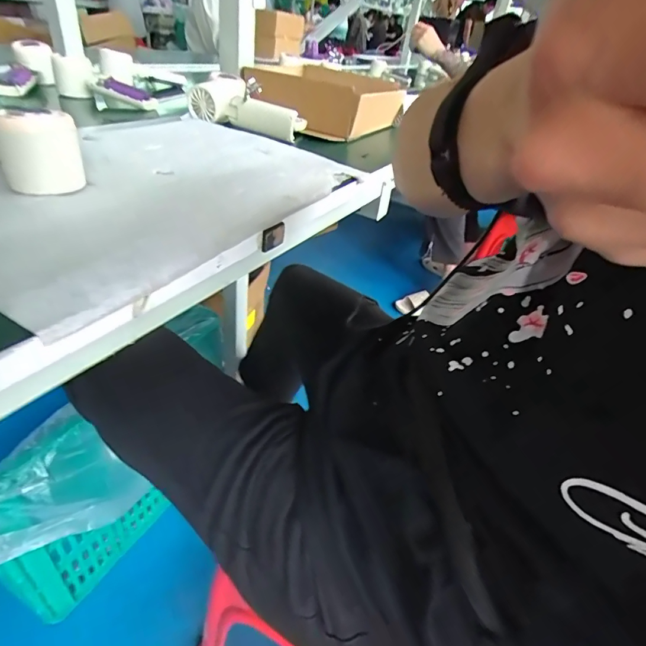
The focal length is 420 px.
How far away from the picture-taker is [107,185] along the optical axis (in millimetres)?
377

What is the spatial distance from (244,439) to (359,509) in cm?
12.9

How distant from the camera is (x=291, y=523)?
0.317 meters

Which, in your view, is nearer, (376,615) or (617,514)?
(617,514)

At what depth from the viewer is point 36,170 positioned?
34.0 cm

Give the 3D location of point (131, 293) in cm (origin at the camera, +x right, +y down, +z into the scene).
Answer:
(-11.7, -1.8, 25.5)

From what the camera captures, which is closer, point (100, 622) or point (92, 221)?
point (92, 221)

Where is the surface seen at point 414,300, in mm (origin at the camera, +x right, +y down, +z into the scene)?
(366, -88, 1662)

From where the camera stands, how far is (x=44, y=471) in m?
0.540

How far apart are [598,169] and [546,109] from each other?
0.019m

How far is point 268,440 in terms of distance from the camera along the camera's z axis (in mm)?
368

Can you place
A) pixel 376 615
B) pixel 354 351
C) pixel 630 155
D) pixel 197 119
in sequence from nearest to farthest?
pixel 630 155 < pixel 376 615 < pixel 354 351 < pixel 197 119

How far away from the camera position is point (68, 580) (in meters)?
0.728

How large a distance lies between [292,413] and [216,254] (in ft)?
0.590

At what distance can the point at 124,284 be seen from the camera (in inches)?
10.10

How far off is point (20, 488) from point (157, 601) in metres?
0.393

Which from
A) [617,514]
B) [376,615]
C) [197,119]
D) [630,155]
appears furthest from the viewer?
[197,119]

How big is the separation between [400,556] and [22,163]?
0.399 meters

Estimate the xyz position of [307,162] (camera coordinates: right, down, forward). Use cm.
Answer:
(-1.9, -19.0, 49.7)

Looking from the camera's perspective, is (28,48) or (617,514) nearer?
(617,514)

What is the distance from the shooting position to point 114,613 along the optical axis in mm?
744

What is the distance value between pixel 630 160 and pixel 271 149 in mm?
491

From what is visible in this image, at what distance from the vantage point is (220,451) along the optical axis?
35.6 centimetres
